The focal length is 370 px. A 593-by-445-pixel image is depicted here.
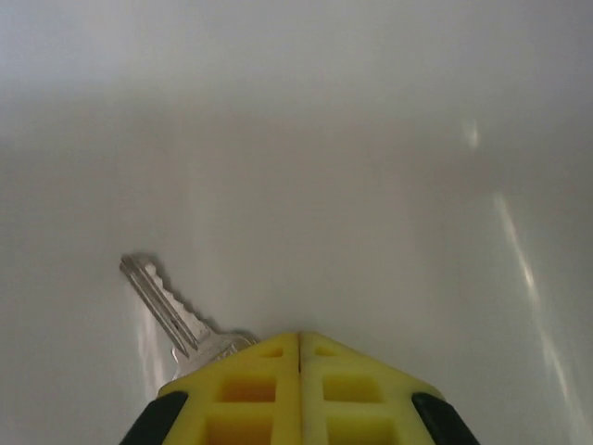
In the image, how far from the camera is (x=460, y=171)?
103 millimetres

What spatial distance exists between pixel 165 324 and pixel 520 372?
3.68 inches

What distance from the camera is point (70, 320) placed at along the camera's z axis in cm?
9.9

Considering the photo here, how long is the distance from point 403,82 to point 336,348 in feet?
0.258

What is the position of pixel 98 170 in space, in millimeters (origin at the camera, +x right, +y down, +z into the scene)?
(-58, -15, 107)

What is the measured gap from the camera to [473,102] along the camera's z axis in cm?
10.6

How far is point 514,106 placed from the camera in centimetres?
10.6

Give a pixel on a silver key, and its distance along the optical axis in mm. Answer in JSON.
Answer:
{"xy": [167, 301], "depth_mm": 99}

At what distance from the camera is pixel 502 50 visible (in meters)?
0.109

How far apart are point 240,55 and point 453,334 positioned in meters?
0.101

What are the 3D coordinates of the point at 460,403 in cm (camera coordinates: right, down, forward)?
(4.2, 4.6, 9.2)

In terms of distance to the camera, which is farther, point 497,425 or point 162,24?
point 162,24

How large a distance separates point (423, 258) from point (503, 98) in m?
0.054

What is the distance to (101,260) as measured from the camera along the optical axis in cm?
10.2

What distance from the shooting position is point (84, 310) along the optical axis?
0.099m

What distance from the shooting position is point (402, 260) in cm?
9.9
